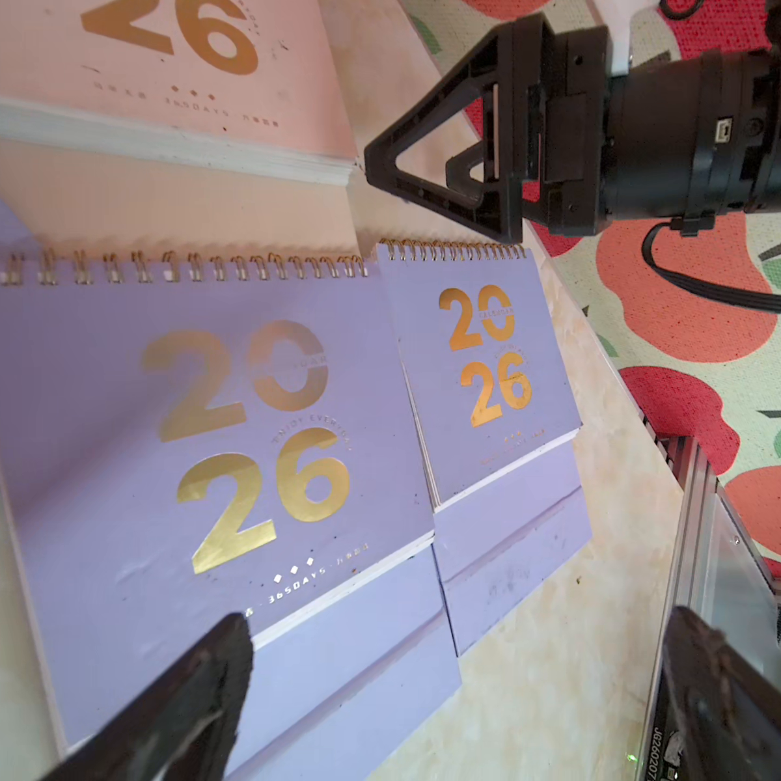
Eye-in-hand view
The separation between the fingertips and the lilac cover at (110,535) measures 12.9 centimetres.
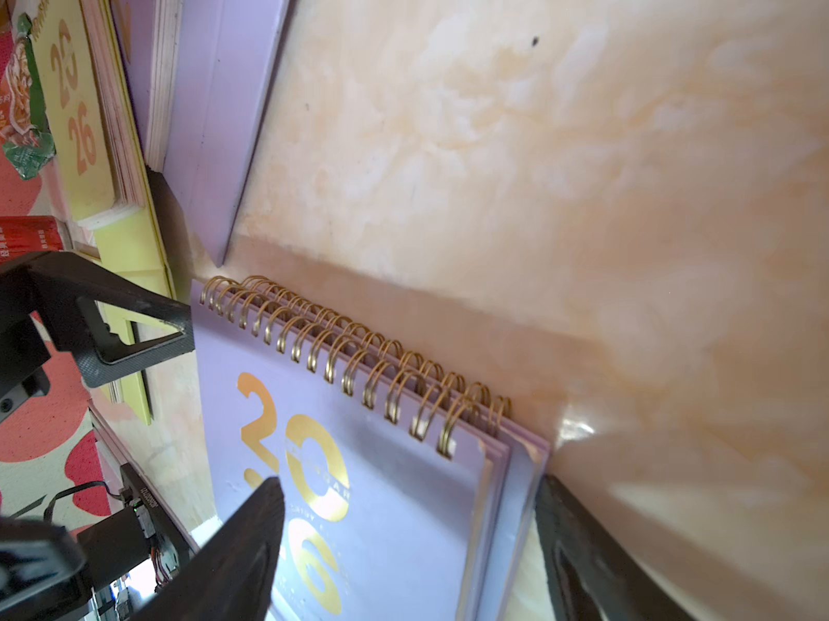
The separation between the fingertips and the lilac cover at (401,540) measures 1.4 centimetres.
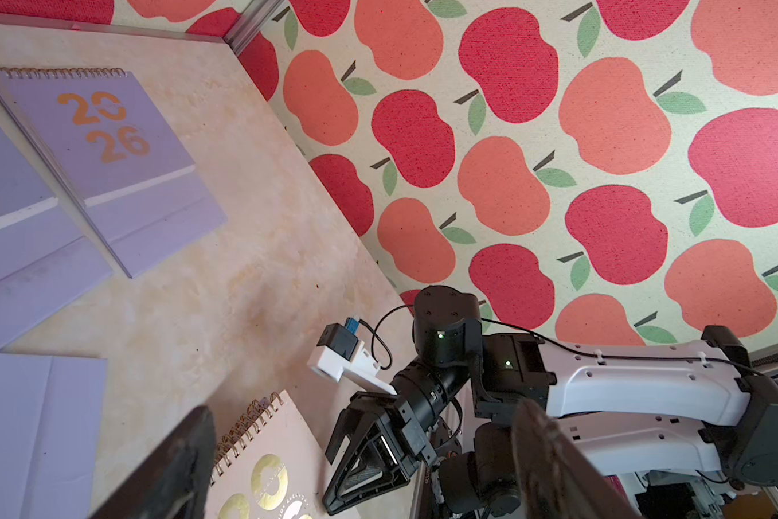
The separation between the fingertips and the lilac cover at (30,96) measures 43.1 centimetres.
